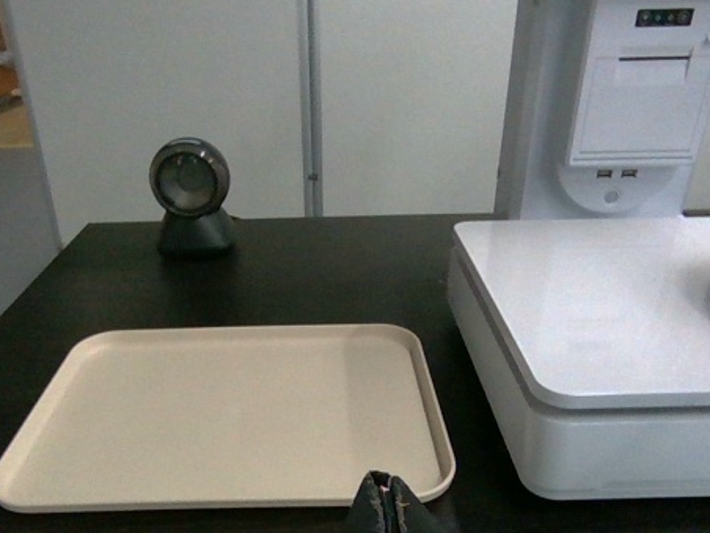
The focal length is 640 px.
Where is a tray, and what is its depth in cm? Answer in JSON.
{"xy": [172, 419], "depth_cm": 48.2}
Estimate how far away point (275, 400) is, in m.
0.50
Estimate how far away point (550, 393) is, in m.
0.35
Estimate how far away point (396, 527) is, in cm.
8.5
